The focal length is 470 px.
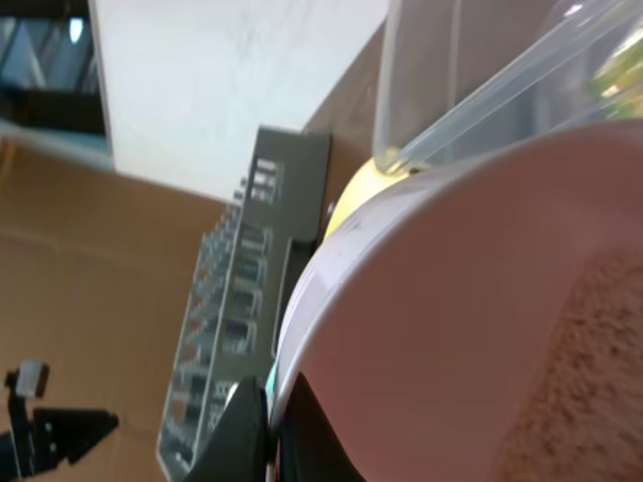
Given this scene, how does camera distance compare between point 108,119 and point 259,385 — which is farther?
point 108,119

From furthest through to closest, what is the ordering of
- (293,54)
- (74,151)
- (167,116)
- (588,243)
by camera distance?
(74,151) → (167,116) → (293,54) → (588,243)

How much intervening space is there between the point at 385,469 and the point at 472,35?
0.205 metres

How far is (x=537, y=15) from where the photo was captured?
10.28 inches

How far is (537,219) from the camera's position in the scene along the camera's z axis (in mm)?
121

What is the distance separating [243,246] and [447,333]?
0.458 m

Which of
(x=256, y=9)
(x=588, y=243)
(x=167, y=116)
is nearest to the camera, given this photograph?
(x=588, y=243)

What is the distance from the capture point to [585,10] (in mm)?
243

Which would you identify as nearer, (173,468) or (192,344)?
(173,468)

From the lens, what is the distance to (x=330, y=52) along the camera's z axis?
0.634 m

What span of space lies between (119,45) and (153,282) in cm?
58.8

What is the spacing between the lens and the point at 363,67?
0.591 metres

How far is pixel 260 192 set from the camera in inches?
23.54

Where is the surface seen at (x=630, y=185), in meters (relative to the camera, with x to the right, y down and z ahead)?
(0.068, -0.012, 0.113)

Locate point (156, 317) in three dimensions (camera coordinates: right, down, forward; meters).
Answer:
(-0.395, 0.182, 1.084)

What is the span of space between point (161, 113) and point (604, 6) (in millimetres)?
756

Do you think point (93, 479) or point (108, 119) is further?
point (93, 479)

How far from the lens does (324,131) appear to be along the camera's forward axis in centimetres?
69.5

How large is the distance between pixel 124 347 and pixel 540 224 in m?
1.089

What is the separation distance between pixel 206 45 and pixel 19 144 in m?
0.680

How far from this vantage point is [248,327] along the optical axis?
53.9 cm

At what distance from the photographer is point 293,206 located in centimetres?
60.4

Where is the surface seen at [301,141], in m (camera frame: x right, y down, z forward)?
(-0.029, -0.134, 0.638)
